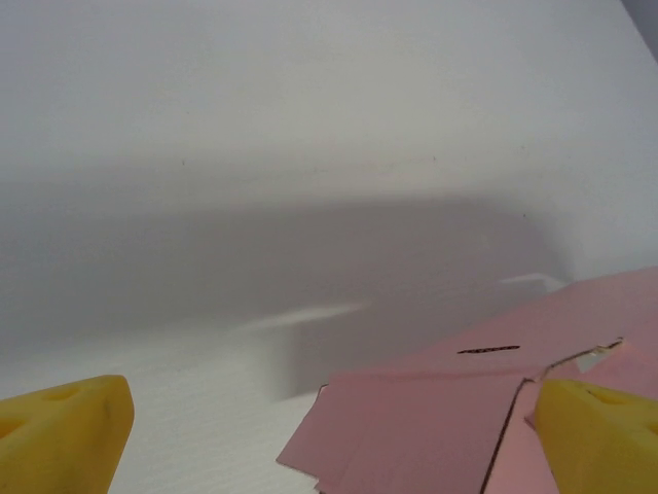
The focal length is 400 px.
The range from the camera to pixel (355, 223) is 28 cm.
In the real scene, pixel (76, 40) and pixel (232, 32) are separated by 10 cm, point to point.
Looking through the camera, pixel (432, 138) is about 33 cm away.
